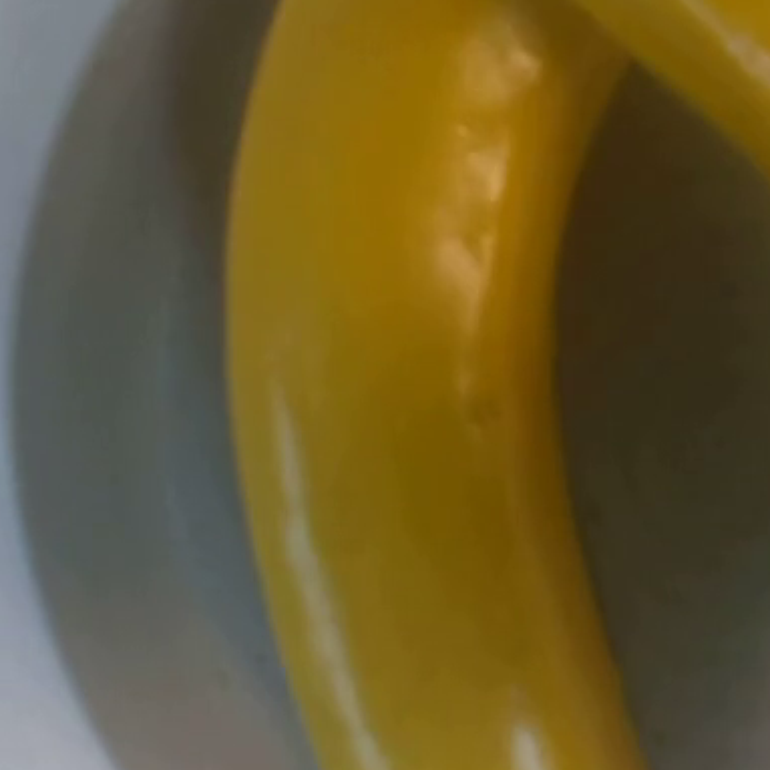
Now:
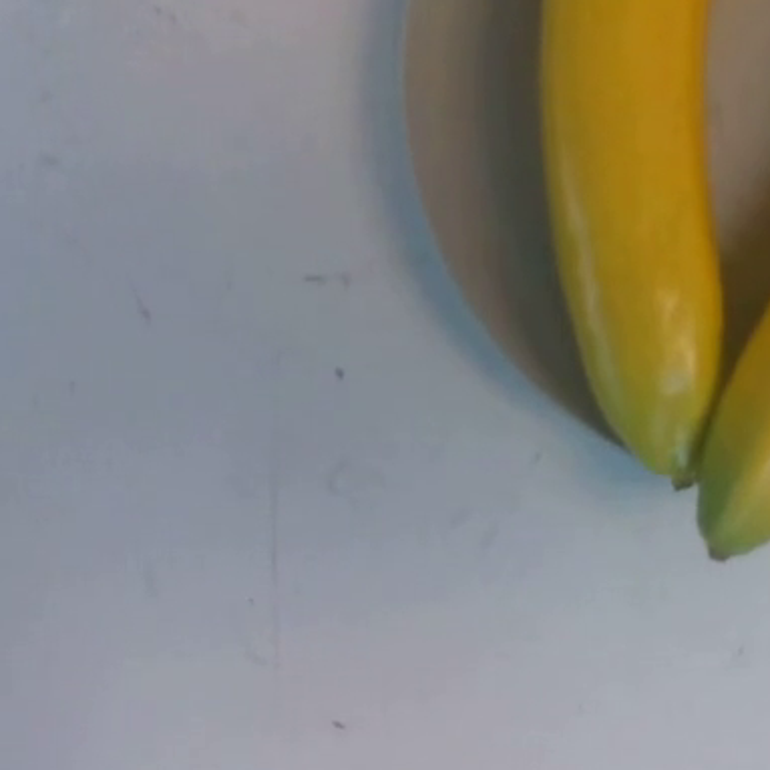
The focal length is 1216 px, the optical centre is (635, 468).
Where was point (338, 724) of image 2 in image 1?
out of view
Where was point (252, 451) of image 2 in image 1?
out of view
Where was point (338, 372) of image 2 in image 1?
out of view
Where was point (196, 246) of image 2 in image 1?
out of view
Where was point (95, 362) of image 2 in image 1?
out of view
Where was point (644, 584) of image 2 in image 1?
out of view
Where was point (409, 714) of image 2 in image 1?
out of view
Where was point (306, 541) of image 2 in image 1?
out of view
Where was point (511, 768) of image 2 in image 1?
out of view
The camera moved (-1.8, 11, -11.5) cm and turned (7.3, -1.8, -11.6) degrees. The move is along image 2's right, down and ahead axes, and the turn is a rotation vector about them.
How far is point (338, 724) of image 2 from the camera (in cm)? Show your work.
In image 1: out of view, so can't triangulate
Depth ≈ 30.0 cm
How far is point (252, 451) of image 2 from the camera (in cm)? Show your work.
In image 1: out of view, so can't triangulate
Depth ≈ 29.8 cm
